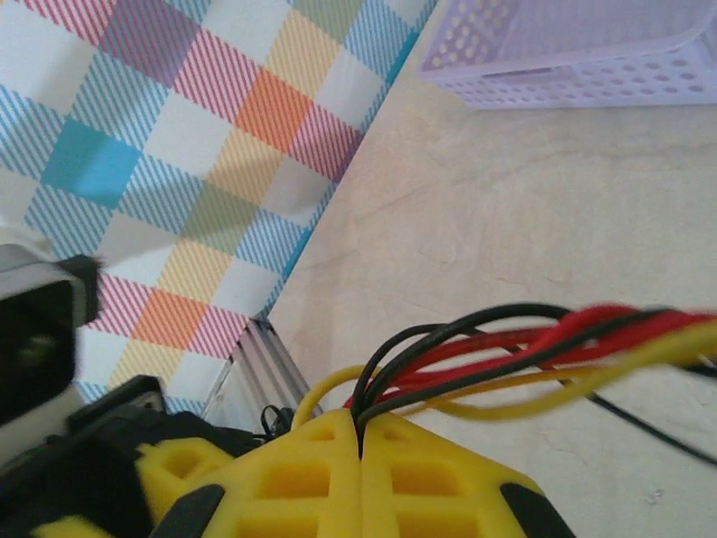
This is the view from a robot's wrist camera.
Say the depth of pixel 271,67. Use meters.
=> ~0.600 meters
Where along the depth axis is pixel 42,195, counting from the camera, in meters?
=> ~0.536 meters
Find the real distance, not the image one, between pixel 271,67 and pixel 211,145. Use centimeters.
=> ~13.5 centimeters
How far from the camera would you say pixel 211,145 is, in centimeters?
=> ~60.2 centimeters
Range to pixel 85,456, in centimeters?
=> ~13.8 centimeters
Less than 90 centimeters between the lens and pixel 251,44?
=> Yes
